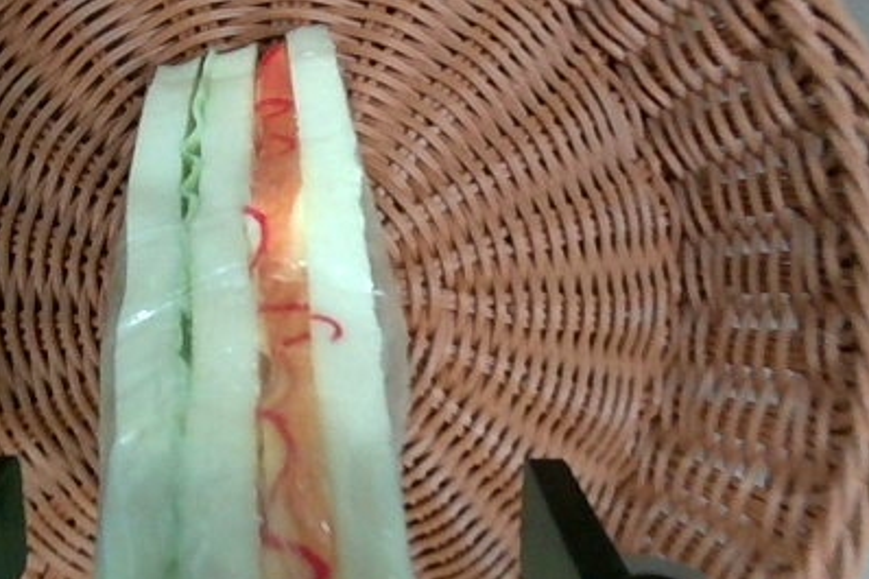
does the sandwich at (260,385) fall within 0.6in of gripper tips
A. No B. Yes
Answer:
A
